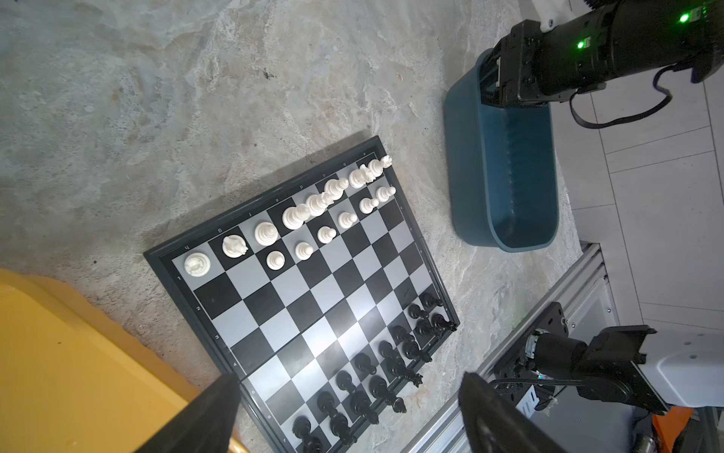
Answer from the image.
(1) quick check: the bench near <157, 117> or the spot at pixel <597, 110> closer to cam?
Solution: the bench near <157, 117>
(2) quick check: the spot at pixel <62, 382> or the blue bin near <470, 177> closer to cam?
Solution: the spot at pixel <62, 382>
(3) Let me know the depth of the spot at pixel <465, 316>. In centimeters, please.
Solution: ~37.4 centimeters
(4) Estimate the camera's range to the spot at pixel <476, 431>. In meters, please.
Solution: ~0.082 meters
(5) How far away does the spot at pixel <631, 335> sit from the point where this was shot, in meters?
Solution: ~0.320 meters
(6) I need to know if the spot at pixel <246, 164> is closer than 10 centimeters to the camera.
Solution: no
